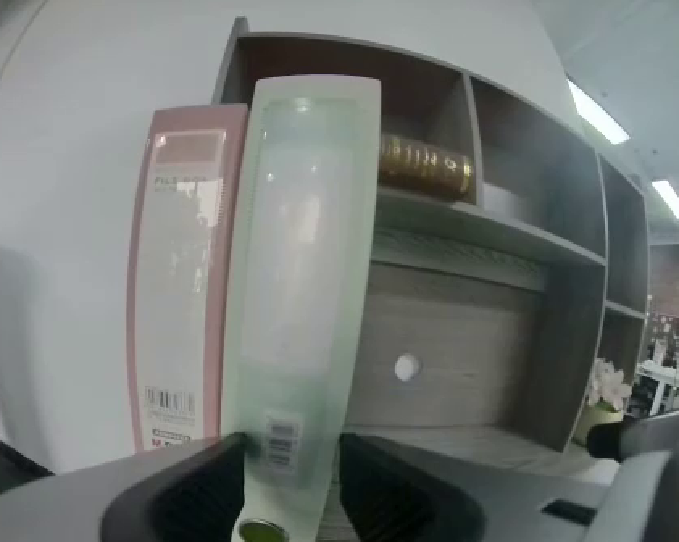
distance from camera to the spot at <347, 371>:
3.6 inches
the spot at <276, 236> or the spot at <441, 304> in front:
The spot at <276, 236>
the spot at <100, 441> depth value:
11.0 inches
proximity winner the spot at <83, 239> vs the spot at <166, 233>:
The spot at <166, 233>
